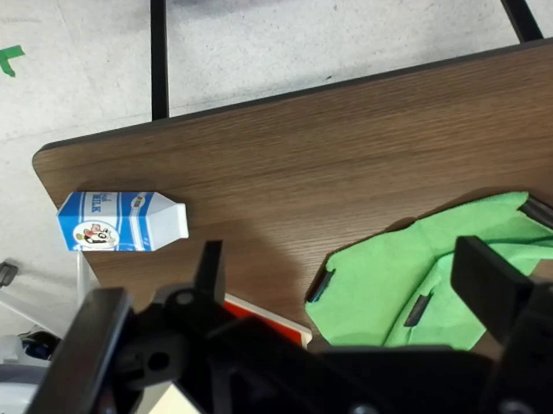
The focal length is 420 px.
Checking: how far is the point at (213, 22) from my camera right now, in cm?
The point at (213, 22) sits about 99.6cm away.

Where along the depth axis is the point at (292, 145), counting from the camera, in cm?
Around 37.1cm.

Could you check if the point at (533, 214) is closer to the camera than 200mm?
no

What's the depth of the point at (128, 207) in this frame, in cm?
I'd estimate 37.3cm.

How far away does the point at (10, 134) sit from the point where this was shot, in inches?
The point at (10, 134) sits about 47.0in away.

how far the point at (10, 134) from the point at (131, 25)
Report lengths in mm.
approx 495mm

